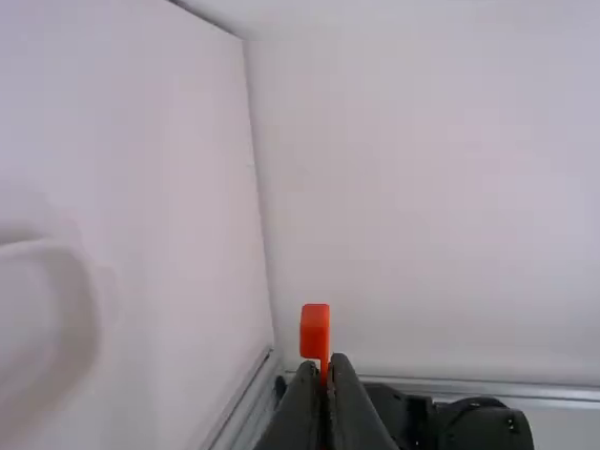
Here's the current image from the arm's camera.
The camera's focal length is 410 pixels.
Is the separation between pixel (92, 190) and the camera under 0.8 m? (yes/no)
yes
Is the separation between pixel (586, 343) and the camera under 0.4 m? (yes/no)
no
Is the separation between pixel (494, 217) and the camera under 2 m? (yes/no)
yes
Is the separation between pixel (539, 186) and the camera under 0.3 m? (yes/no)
no
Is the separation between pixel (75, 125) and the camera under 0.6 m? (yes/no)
yes
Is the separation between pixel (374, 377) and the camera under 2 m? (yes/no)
yes
